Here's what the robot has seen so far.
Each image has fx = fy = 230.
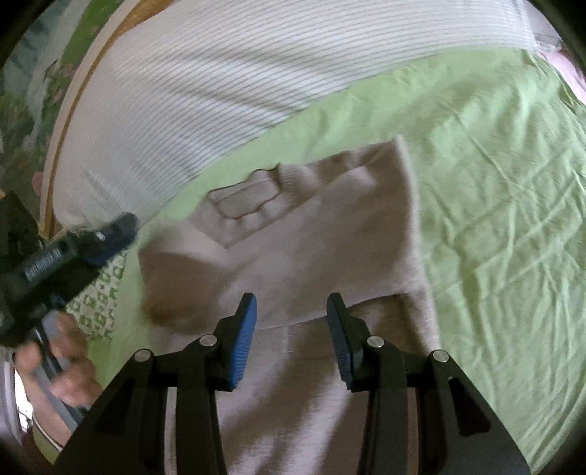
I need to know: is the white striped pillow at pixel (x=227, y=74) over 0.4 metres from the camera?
no
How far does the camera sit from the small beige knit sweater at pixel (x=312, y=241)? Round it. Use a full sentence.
From the viewpoint of this photo, the small beige knit sweater at pixel (x=312, y=241) is 0.26 metres away.
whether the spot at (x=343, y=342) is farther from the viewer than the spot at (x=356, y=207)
no
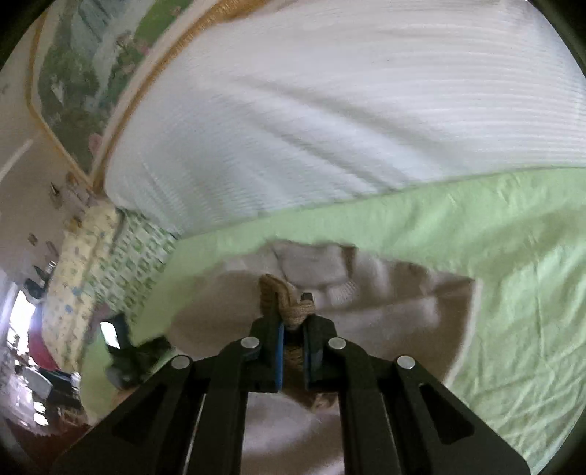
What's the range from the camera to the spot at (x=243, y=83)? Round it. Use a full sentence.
The spot at (x=243, y=83) lies at roughly 0.23 metres from the camera.
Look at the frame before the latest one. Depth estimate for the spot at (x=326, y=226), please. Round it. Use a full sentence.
Along the camera's viewing axis, the spot at (x=326, y=226) is 0.25 metres out.
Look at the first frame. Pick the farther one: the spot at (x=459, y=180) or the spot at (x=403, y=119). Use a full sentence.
Of the spot at (x=459, y=180) and the spot at (x=403, y=119), the one sitting further away is the spot at (x=403, y=119).
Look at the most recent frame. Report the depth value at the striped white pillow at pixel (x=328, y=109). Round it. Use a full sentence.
The scene depth at the striped white pillow at pixel (x=328, y=109) is 0.25 metres.
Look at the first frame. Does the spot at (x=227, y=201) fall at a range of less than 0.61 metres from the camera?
yes
